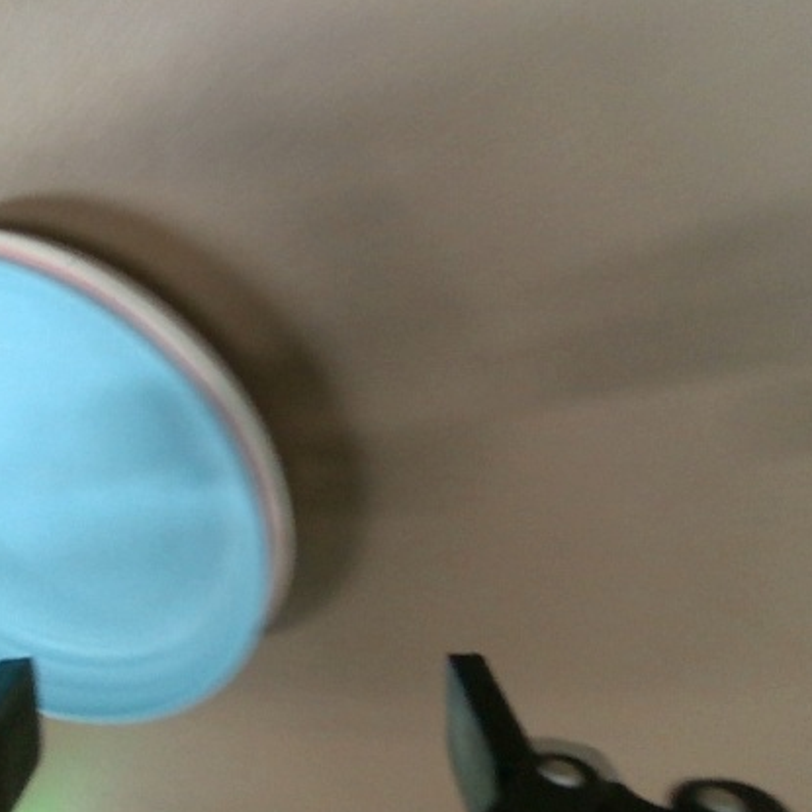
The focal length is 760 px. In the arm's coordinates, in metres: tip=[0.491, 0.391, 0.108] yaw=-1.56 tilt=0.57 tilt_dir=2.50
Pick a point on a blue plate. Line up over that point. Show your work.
Blue plate: pixel (18, 490)
Where the gripper would land: (370, 421)
Offset right in the picture: about -0.131 m
Offset up in the picture: about -0.047 m
Picture right, in the arm's axes = (cos(yaw), sin(yaw)) = (cos(-1.56), sin(-1.56)) = (0.011, -1.000)
Picture up, in the arm's axes = (-sin(yaw), cos(yaw)) = (1.000, 0.011)
Move = offset right * picture right + offset up * picture up = -0.131 * (0.011, -1.000) + (-0.047) * (1.000, 0.011) = (-0.048, 0.130) m
Goal = tip + move = (0.491, 0.391) + (-0.048, 0.130) = (0.443, 0.521) m
Length of the move = sqrt((-0.048)^2 + 0.130^2) = 0.139 m
Lined up before the move (within 0.02 m)? 0.139 >= 0.02, so no
